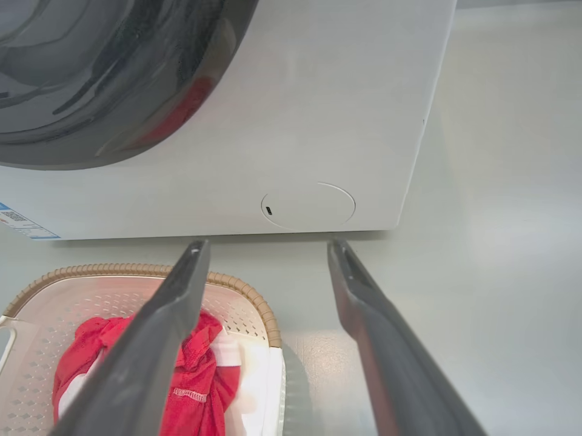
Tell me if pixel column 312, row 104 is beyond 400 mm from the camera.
no
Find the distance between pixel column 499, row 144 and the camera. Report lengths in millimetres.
Close to 504 mm.
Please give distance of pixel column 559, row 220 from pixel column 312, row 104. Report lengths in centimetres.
Around 38.9 cm, point to point.
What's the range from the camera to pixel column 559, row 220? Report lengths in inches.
Approximately 15.9 in.
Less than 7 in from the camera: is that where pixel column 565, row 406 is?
no
